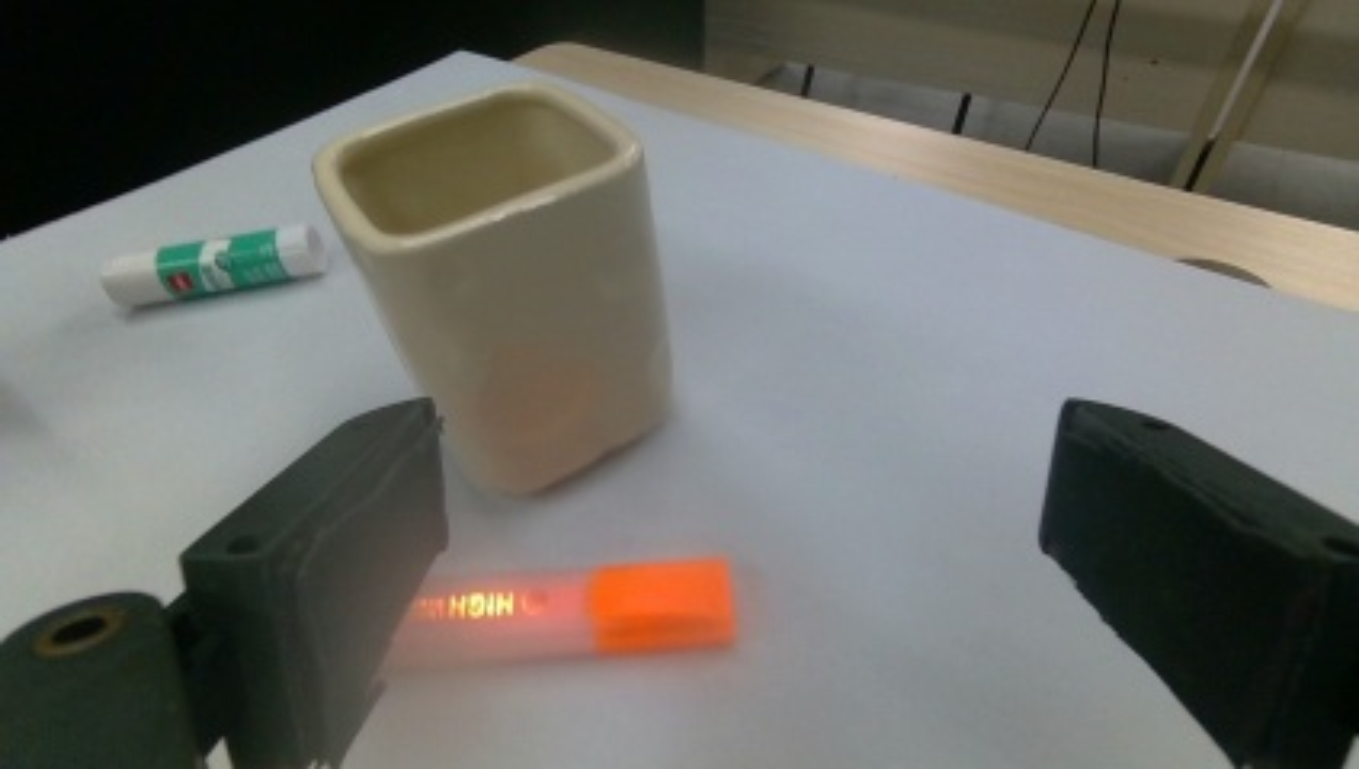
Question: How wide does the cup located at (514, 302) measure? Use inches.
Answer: 3.0 inches

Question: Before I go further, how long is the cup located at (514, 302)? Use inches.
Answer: 4.9 inches

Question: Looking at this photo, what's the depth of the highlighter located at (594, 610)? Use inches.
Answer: 7.7 inches

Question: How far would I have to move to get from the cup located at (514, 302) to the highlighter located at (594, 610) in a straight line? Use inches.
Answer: 3.5 inches

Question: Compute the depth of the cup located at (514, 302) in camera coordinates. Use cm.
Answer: 18.4 centimeters

